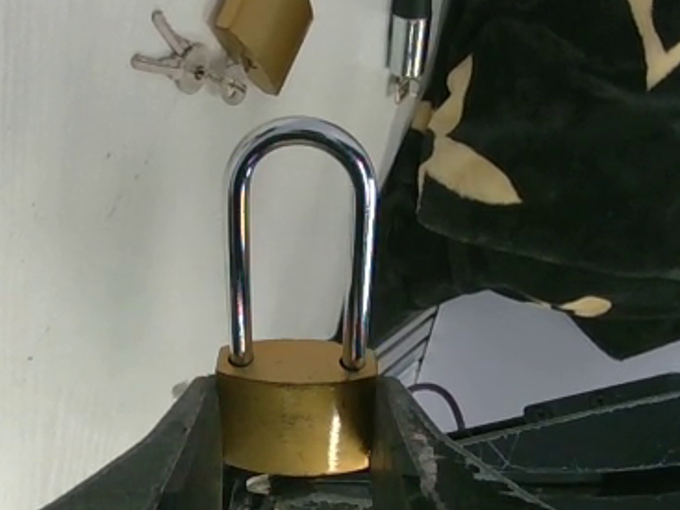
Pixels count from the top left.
- Which lies at a shorter distance from the camera: the point at 447,416 or the point at 121,15?
= point at 121,15
- The point at 345,45 is how far from the camera in centimetres?
= 43.0
- Determine whether the point at 656,203 is positioned farther from the camera than the point at 12,297.
= Yes.
